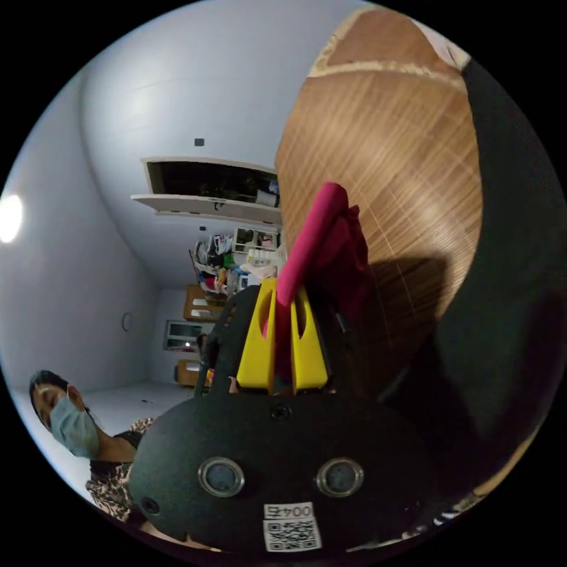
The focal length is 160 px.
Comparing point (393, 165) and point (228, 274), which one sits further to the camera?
point (228, 274)

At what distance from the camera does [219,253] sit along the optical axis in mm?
3215

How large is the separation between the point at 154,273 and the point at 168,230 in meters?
2.530

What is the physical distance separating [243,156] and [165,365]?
256.91 inches

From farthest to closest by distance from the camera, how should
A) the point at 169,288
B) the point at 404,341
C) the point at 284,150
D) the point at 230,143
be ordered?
the point at 169,288
the point at 230,143
the point at 284,150
the point at 404,341

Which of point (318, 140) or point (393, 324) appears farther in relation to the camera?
point (318, 140)

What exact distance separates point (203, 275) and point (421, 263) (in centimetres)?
422.3

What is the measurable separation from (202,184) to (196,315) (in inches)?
158.81

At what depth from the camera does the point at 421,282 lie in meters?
0.253

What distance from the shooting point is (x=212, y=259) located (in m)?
3.278

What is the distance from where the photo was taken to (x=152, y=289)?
488.5cm

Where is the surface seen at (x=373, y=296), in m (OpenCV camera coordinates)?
(0.218, 0.020, 0.368)

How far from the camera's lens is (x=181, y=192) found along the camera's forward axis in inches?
119.74

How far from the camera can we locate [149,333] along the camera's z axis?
15.368ft

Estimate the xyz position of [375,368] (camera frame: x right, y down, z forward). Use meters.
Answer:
(0.220, 0.194, 0.336)

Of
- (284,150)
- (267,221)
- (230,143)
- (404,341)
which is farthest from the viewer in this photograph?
(267,221)

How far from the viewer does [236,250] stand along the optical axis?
3221 millimetres

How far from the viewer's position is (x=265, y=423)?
0.137ft

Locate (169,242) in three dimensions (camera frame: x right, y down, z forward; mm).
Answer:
(-2827, -1122, 3399)

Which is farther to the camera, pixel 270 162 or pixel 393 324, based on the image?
pixel 270 162

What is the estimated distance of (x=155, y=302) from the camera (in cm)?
514.3

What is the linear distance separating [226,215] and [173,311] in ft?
15.546

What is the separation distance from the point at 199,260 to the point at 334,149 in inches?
140.87
